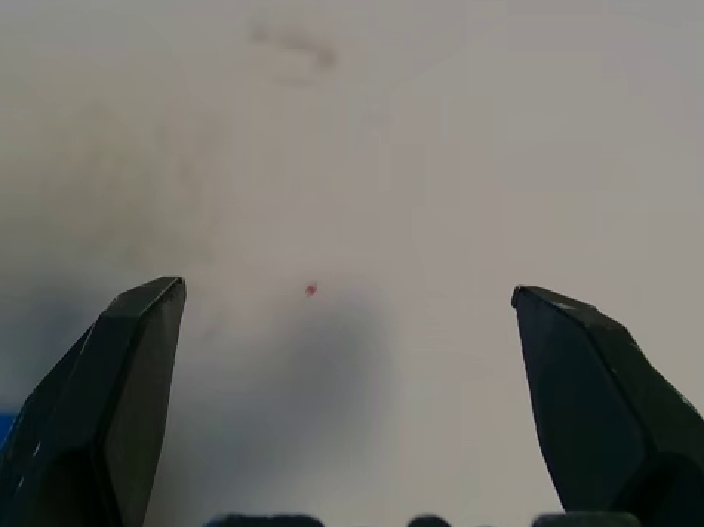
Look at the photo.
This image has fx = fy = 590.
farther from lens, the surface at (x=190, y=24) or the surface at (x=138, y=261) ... The surface at (x=190, y=24).
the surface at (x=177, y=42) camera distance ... 19 centimetres.
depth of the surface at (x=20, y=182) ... 17 centimetres.
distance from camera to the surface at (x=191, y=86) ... 19 centimetres.
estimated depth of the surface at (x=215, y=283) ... 16 centimetres.
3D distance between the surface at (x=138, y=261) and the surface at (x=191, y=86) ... 6 centimetres.
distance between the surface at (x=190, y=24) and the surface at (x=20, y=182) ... 8 centimetres.
